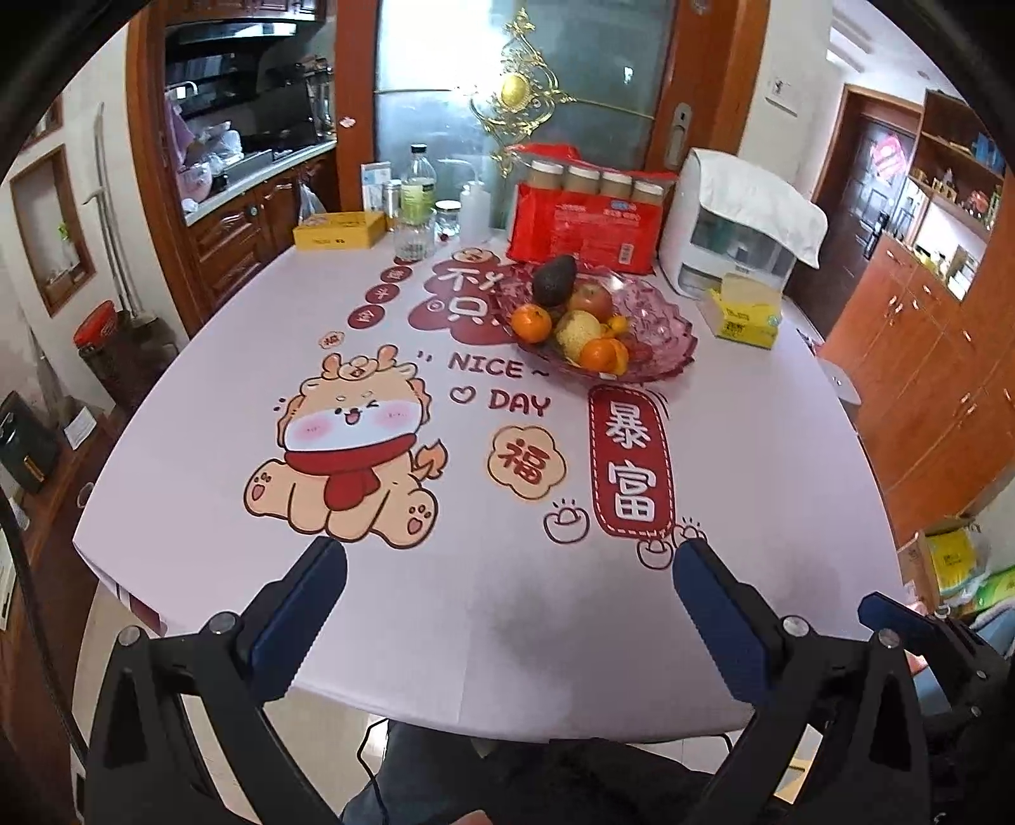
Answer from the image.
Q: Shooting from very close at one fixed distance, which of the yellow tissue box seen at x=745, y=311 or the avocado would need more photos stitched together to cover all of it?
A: The yellow tissue box
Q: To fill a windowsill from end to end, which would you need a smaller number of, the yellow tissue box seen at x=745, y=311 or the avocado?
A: The yellow tissue box
